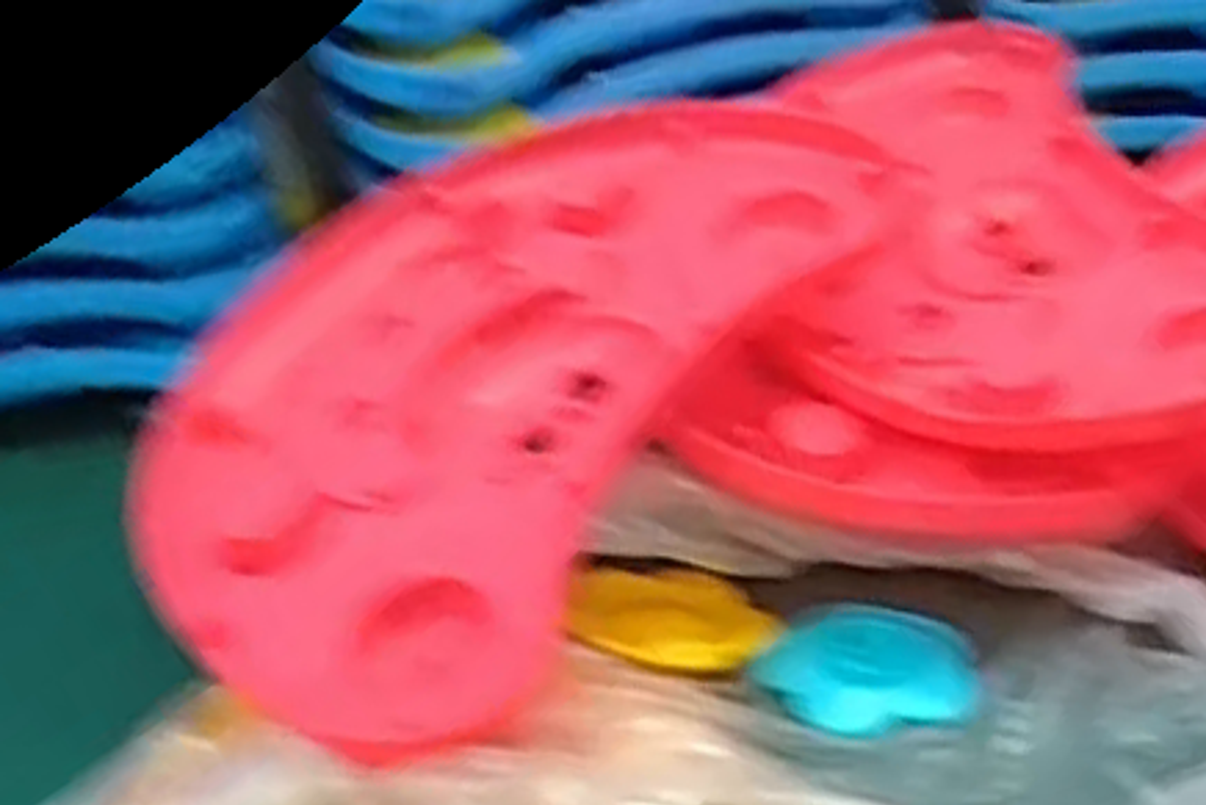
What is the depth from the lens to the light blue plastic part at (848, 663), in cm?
61.8
